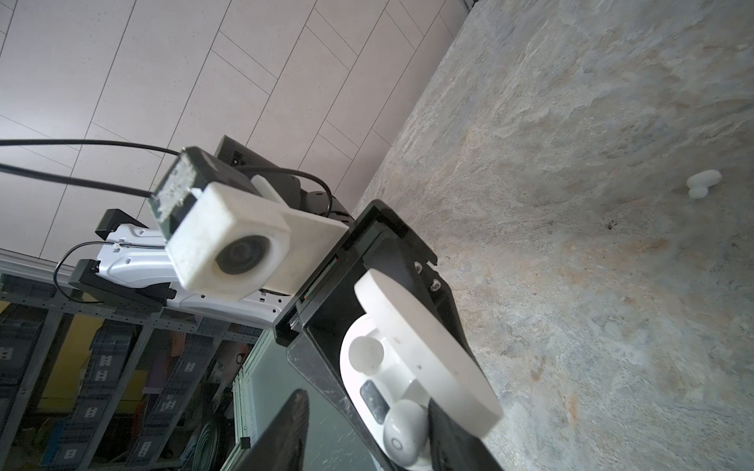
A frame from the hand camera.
**Lining up with the white earbud @ (407, 420) — what's the left/right and up/down move for the gripper? Measure in millimeters.**
17 millimeters to the right; 4 millimeters down.

**What's the distance from my viewpoint to the white earbud @ (407, 420)? Measure in millimeters.**
94 millimeters.

